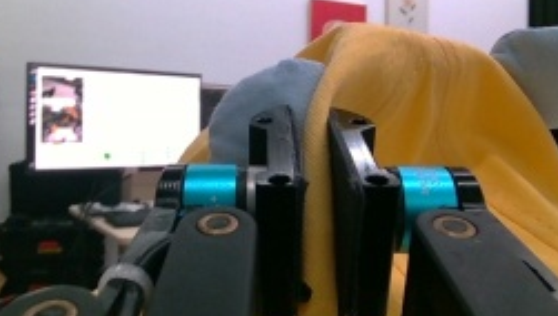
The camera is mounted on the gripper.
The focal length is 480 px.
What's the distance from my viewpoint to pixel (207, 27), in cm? Roughly 314.9 centimetres.
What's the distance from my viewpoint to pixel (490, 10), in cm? Roughly 414.0 centimetres.
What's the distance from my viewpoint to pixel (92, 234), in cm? Roughly 257.8 centimetres.
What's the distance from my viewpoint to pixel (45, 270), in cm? Roughly 250.2 centimetres.
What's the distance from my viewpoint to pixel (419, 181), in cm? Roughly 8.8 centimetres.
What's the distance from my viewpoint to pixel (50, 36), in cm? Roughly 276.1 centimetres.
